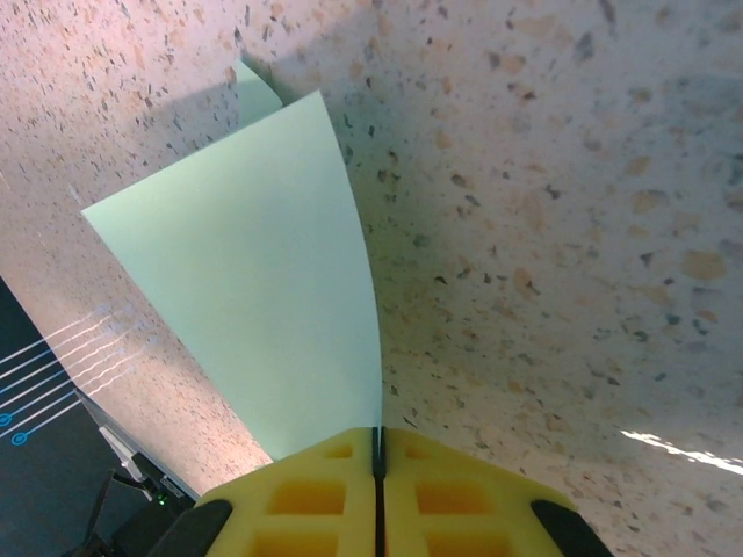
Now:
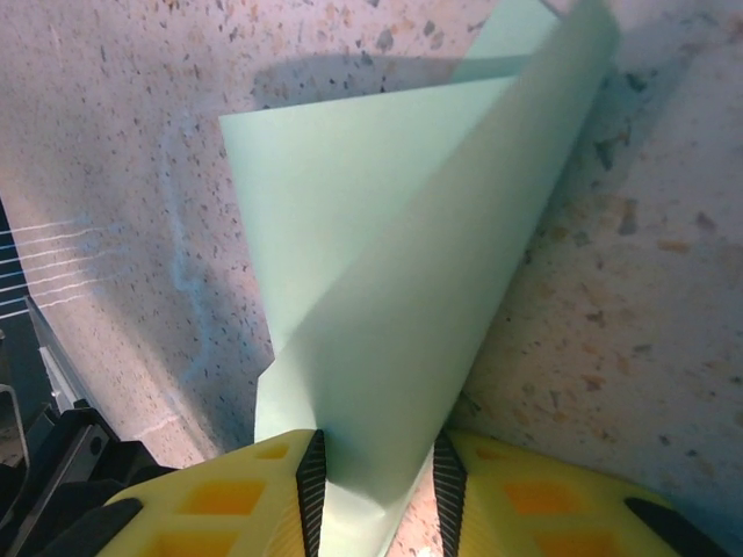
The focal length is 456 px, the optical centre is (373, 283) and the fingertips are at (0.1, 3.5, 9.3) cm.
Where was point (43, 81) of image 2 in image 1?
[5, 204]
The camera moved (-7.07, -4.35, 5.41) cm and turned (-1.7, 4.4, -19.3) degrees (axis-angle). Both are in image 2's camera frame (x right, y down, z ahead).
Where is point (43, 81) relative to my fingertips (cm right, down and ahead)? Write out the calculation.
In image 1: (5, 204)
Lens distortion: small
Without the rotation = (5, 204) rotated by (1.7, -4.4, 19.3) degrees = (-6, 52)
Parallax in x = -6 - 43 = -49 px
Pixels from centre = -6 - 373 = -379 px
Depth = (focal length · move right - pixels from centre · move ahead) / parallax = (456 · (-7.07) - (-379) · 5.41) / (-49) = (-3223.92 - (-2050.39)) / (-49) = -1173.53 / (-49) = 23.9 cm
Right of the camera ≈ -17.5 cm
Down from the camera ≈ -10.7 cm
From the fingertips = (right, down, depth) - fingertips = (-17.5, -10.7, 23.9) - (0.1, 3.5, 9.3) = (-17.6, -14.2, 14.6) cm
Between the fingers? no
